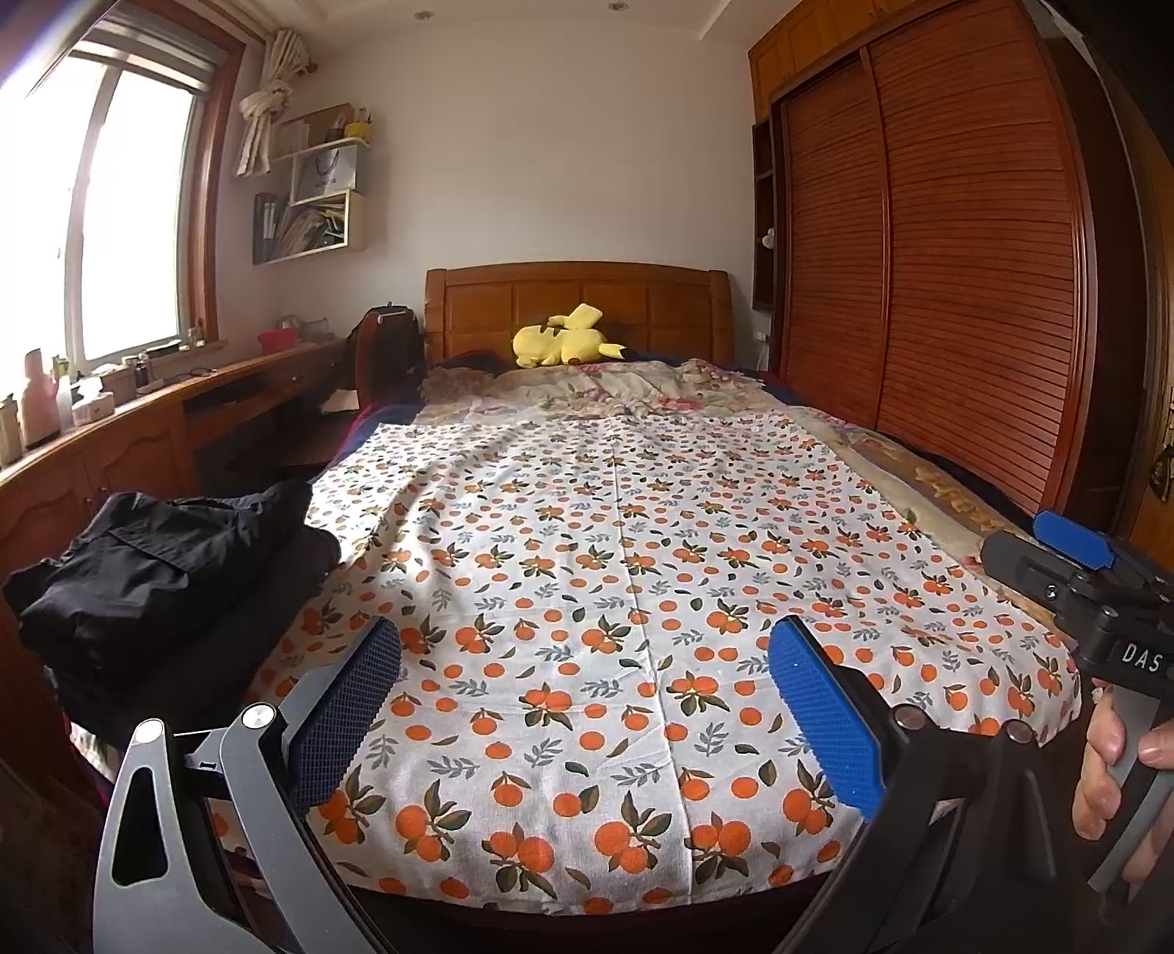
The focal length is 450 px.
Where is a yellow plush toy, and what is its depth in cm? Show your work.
Position in the image: (577, 343)
Opposite edges: (513, 344), (598, 331)
Apparent size = sqrt((598 - 513)**2 + (344 - 331)**2) = 86 px
True size ~ 37.2 cm
Distance = focal length * true size / apparent size = 450 * 37.2 / 86 = 194.7 cm
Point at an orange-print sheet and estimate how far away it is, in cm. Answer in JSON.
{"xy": [585, 740], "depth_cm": 33.0}
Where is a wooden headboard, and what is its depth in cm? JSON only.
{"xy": [658, 310], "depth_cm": 202.1}
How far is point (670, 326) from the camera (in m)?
2.040
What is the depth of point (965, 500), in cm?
66.0
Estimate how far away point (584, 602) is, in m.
0.521
